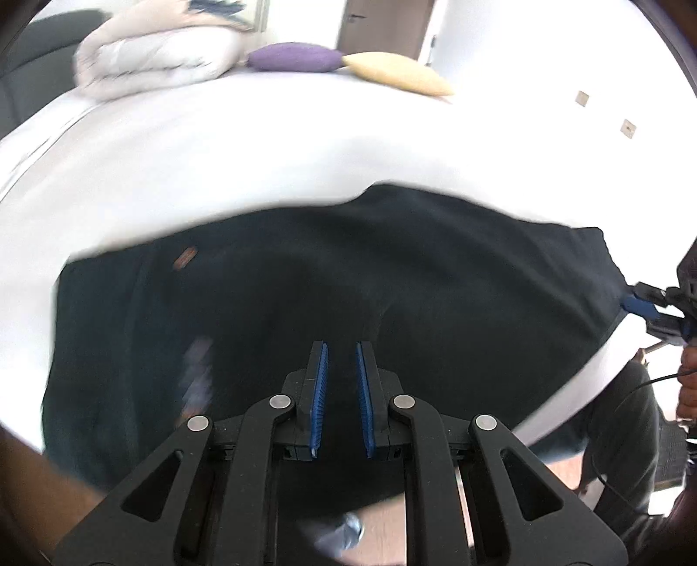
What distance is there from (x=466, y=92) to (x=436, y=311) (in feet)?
8.30

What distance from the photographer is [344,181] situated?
321mm

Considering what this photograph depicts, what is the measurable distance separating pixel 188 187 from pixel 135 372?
0.753 ft

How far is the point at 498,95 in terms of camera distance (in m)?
1.42

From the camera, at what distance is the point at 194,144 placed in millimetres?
350

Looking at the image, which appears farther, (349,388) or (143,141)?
(143,141)

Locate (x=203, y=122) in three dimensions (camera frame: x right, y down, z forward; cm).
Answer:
(-27.0, -31.5, 41.0)

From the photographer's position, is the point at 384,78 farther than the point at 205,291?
Yes

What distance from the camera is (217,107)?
473mm

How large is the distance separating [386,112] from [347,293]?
1.826ft

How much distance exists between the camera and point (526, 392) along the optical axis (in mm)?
178

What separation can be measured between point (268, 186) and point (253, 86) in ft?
1.92

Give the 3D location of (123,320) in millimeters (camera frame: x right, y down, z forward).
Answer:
(-175, 30, 163)

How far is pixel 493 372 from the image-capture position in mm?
188

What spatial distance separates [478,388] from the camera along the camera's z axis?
0.18 metres

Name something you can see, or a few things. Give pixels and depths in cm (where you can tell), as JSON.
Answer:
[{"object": "yellow cushion", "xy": [396, 72], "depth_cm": 75.4}, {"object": "folded pale duvet", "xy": [152, 56]}, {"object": "dark pants", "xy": [348, 270], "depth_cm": 23.0}, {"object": "white bed", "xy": [218, 165], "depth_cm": 31.4}, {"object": "purple cushion", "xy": [296, 56], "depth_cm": 75.8}]

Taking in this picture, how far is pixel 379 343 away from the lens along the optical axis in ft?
0.64

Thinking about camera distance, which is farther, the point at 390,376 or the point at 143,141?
the point at 143,141
